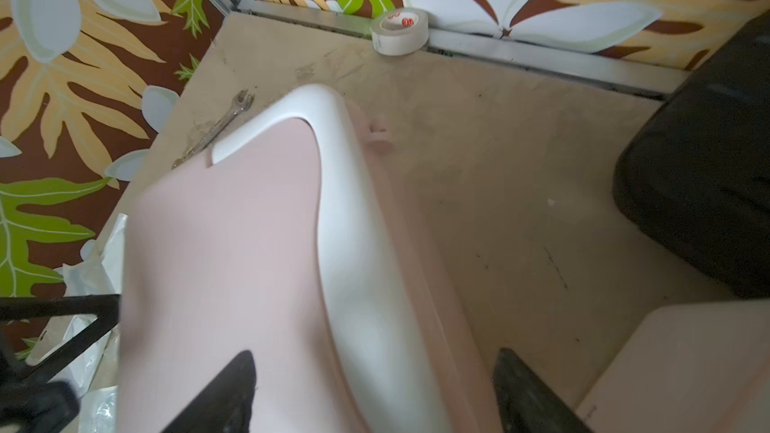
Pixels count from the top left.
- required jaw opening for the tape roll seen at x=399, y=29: 62 millimeters
